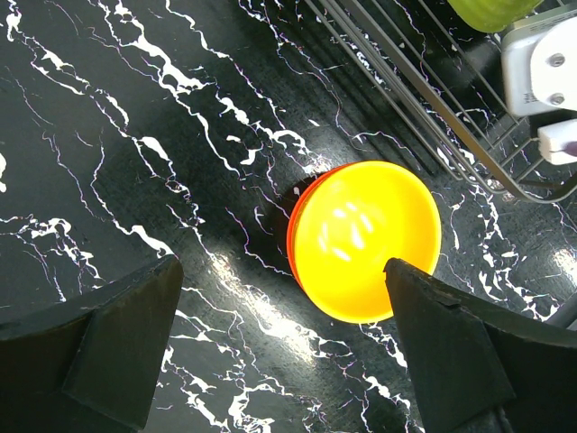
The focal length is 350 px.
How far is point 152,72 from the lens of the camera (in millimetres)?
282

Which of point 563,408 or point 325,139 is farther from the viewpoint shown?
point 325,139

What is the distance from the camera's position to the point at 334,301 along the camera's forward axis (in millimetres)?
244

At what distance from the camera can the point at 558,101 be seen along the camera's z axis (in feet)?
0.54

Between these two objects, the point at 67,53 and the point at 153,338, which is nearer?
the point at 153,338

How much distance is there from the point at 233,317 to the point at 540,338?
266 millimetres

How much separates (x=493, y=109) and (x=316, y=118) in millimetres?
163

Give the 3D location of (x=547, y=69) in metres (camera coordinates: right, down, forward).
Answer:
(0.116, -0.068, 0.156)

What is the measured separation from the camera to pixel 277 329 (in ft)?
1.02

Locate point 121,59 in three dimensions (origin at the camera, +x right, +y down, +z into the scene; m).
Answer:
(-0.135, -0.128, 0.279)

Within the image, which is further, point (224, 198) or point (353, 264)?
point (224, 198)

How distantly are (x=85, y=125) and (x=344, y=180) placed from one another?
8.32 inches

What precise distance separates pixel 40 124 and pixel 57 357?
27.9 centimetres

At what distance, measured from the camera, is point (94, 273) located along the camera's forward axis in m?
0.29

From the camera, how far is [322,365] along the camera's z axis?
0.32 m

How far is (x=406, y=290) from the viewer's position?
0.414 feet

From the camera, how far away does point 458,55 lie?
1.009 feet
